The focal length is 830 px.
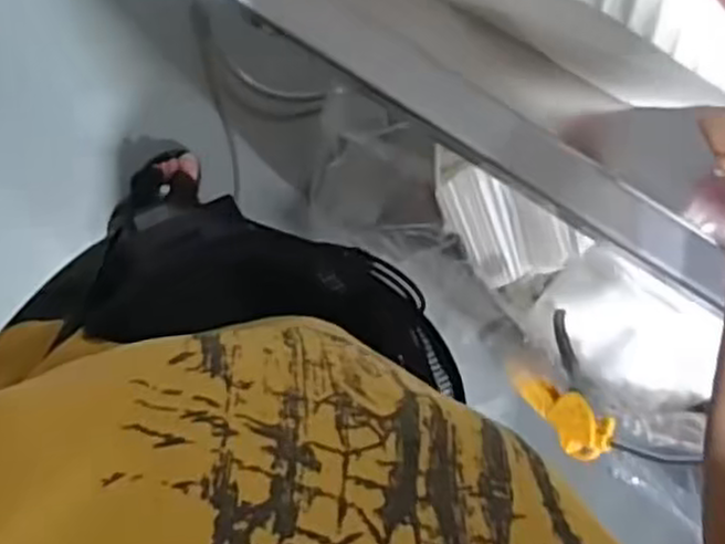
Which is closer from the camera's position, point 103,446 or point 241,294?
point 103,446

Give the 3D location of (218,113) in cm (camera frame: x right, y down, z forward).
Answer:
(-23.9, -26.1, 132.4)

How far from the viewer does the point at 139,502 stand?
0.220 meters

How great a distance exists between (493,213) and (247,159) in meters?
0.626

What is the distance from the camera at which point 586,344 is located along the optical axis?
0.897 meters

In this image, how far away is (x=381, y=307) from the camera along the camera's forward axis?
0.508 meters

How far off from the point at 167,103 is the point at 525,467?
1142 millimetres

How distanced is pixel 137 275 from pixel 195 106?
92.9 centimetres

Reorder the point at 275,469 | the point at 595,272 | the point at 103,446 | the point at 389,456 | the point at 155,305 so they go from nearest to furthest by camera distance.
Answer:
the point at 103,446
the point at 275,469
the point at 389,456
the point at 155,305
the point at 595,272

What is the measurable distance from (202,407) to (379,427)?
0.219ft

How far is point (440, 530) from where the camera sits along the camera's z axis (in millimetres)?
275

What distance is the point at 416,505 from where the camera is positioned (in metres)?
0.280

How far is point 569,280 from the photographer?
90.1cm

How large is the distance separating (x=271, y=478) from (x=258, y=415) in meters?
0.025

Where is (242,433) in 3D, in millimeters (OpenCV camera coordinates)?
(-38, 50, 261)

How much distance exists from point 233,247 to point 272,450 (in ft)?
0.758

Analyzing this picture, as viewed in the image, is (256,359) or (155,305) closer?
(256,359)

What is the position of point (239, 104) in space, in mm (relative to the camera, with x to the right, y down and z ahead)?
(-203, -273, 1315)

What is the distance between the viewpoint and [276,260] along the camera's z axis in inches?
19.25

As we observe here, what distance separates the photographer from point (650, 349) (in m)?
0.871

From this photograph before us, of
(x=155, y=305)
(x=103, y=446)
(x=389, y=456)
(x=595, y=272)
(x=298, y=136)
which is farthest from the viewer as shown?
(x=298, y=136)

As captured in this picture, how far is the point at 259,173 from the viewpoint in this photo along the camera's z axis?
1.354m
